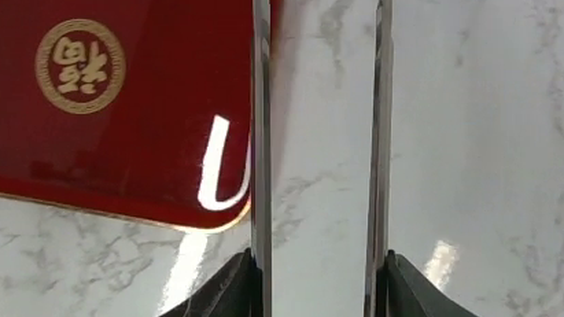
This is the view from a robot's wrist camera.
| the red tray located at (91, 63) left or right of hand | left |
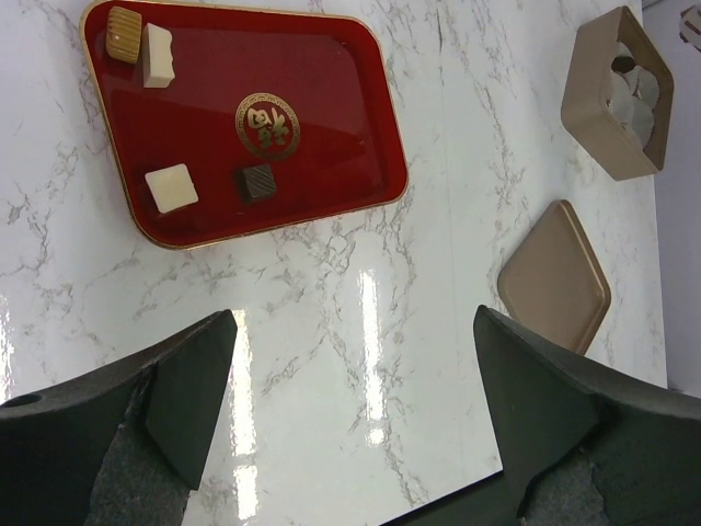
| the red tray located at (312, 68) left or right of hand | left |
